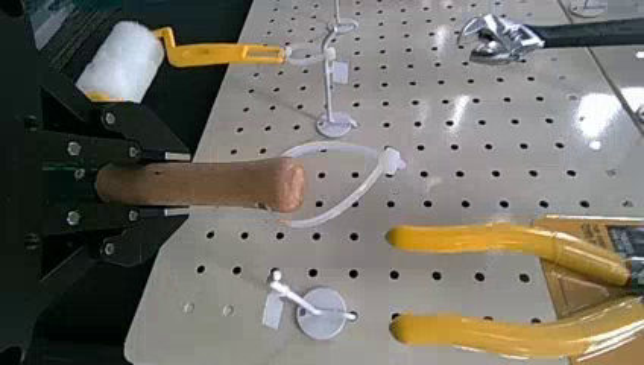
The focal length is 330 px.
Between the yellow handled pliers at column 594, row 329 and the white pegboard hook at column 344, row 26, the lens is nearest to the yellow handled pliers.
